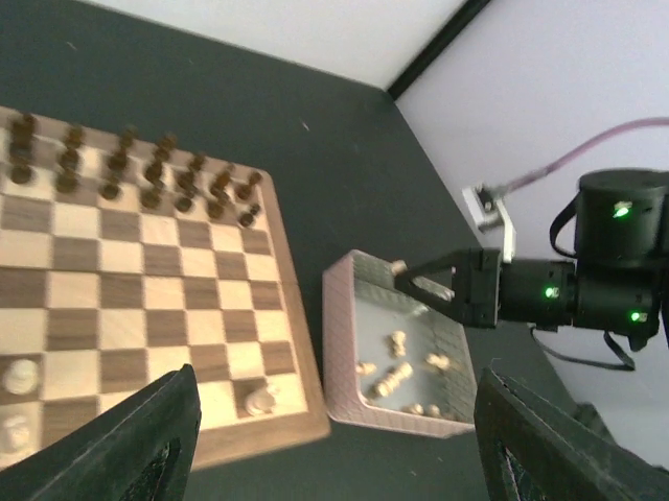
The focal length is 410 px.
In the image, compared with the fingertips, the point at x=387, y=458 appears lower.
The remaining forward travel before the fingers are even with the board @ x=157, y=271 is 214 mm.
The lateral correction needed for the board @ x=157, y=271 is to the left.
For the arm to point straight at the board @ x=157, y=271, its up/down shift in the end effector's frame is 83 mm down.
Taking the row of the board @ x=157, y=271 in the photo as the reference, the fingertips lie below it.
